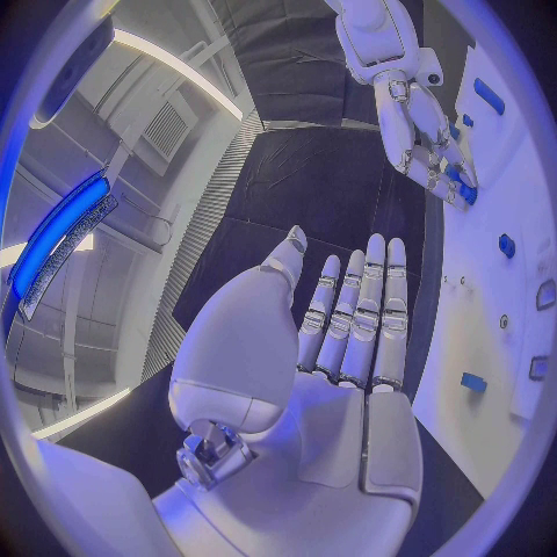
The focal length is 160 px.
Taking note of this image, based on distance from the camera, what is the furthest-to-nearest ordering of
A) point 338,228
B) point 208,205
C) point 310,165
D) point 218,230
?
point 208,205 > point 218,230 > point 310,165 > point 338,228

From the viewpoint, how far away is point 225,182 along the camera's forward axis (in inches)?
52.84

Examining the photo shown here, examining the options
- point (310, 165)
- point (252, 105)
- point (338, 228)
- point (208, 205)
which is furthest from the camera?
point (252, 105)

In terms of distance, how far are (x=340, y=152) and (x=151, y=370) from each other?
2.245 metres

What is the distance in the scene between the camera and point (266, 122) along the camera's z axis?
4.115 ft

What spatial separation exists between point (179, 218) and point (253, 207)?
1.046 metres

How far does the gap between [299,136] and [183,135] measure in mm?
1672

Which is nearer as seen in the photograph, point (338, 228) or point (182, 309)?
point (338, 228)

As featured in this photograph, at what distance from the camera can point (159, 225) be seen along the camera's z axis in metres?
1.584

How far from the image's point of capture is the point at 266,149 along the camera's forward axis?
1123 mm

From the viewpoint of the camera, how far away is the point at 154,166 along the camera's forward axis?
1.425 m

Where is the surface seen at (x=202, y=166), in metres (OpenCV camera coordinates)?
(-0.931, -1.086, 1.551)

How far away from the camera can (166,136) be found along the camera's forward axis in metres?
1.344

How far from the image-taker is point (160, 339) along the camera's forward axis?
1.205m

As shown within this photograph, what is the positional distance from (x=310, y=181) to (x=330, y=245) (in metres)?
0.379

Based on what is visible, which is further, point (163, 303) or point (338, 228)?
point (163, 303)

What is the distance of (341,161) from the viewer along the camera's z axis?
855 mm

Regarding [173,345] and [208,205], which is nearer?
[173,345]

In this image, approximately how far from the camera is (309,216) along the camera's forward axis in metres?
0.857

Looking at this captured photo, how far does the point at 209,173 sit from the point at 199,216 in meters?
0.457

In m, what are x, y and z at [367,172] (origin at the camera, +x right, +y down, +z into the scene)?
(0.517, -0.519, 0.773)

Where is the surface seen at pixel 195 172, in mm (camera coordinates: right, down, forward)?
(-1028, -1045, 1565)

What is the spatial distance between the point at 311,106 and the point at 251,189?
729 millimetres
